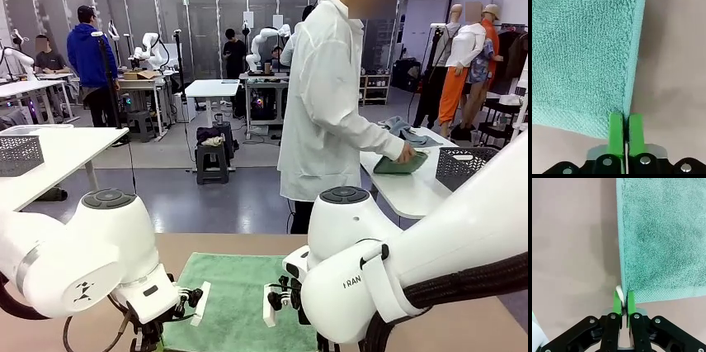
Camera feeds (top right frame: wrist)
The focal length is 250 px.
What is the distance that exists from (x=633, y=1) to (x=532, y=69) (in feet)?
0.255

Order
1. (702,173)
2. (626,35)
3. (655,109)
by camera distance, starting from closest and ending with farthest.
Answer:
(702,173) < (626,35) < (655,109)

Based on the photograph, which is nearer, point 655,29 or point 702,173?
point 702,173

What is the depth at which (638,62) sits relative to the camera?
15.2 cm

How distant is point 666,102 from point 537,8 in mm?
99

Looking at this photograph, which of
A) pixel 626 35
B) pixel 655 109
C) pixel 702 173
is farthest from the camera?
pixel 655 109

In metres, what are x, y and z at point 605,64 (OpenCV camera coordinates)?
(-0.008, -0.013, 0.147)

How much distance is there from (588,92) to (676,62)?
5.7cm

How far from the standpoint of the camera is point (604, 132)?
0.551 feet

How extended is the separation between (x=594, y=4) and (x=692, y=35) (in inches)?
2.30

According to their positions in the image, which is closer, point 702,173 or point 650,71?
point 702,173

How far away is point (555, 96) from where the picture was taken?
6.50 inches

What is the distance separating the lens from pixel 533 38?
0.149 m

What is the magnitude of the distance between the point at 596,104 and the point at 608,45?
3.9 cm

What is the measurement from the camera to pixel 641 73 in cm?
15.5

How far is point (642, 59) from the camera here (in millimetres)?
151

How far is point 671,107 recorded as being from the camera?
0.163 m

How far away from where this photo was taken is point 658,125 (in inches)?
6.72

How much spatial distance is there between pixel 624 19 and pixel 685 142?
9.6 centimetres

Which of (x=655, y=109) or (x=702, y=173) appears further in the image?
(x=655, y=109)

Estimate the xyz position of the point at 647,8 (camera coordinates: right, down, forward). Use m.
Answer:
(0.016, -0.043, 0.137)

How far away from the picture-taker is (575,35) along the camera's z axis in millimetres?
143

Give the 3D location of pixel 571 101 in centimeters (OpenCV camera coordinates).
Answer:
(-3.1, 1.0, 16.4)
